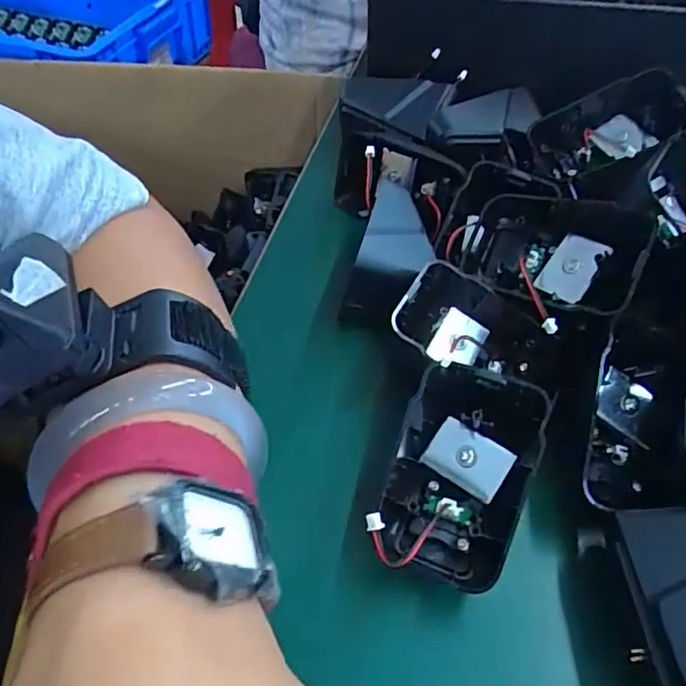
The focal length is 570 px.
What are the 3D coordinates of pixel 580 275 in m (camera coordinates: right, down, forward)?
(0.095, -0.027, 0.226)

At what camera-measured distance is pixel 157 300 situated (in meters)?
0.191

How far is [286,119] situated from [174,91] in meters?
0.124

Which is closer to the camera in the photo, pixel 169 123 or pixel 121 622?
pixel 121 622

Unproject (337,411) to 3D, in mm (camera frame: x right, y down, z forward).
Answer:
(-2, 28, 233)

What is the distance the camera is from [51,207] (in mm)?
203

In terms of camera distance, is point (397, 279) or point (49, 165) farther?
point (397, 279)

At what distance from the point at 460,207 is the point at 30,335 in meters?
0.191

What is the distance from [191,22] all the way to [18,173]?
1015 millimetres

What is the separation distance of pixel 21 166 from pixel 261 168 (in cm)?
49.7

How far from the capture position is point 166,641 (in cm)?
10.7

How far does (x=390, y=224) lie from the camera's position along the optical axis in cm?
24.9

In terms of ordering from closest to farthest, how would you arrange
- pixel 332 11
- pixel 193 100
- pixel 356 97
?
pixel 356 97, pixel 193 100, pixel 332 11

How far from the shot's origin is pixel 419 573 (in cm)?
19.9

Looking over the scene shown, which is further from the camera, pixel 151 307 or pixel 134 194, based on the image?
pixel 134 194

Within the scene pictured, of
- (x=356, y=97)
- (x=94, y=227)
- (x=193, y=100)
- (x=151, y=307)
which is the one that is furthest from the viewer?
(x=193, y=100)

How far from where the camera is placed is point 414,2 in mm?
300

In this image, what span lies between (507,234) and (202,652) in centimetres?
21.1

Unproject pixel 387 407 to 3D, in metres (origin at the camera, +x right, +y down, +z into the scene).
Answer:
(0.018, 0.026, 0.230)

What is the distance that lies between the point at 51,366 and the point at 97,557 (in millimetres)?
57

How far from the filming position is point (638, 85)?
0.906 feet

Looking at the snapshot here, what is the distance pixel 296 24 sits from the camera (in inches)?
29.42

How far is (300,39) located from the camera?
76.5 centimetres
